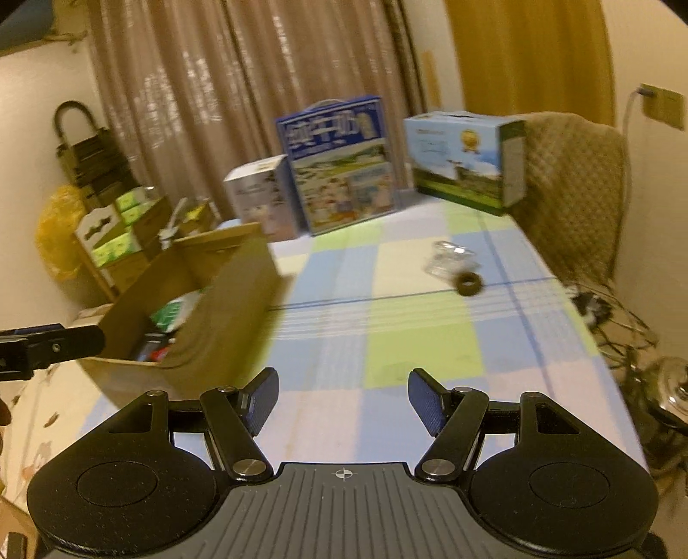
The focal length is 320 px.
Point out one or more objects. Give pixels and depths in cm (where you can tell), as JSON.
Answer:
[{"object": "checked tablecloth", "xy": [413, 344], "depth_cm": 42.1}, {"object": "blue milk carton", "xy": [340, 168], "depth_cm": 65.8}, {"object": "open cardboard box", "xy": [232, 310], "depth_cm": 44.4}, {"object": "dark ring", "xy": [469, 284]}, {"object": "padded chair", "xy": [572, 189], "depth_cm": 70.4}, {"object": "clear crumpled wrapper", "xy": [449, 256]}]

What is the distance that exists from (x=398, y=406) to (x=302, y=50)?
1662mm

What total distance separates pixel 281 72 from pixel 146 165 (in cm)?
108.1

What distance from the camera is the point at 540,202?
732 millimetres

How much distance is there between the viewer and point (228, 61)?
125.0 centimetres

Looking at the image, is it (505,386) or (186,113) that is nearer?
(505,386)

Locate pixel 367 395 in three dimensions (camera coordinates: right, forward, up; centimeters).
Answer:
(2.8, 37.3, -11.8)

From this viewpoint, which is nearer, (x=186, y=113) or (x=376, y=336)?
(x=376, y=336)

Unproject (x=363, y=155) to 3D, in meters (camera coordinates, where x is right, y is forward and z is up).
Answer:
(0.041, 0.651, 0.308)

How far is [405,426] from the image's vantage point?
32.7cm

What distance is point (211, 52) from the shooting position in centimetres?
124.3

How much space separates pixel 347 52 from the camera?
1.234 metres

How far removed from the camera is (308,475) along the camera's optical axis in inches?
2.17

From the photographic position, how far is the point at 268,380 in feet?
0.391

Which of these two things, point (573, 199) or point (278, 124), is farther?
point (573, 199)

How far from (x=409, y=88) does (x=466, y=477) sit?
1.662m

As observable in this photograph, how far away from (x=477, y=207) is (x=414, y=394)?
66.9 centimetres

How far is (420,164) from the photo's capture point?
0.753 m
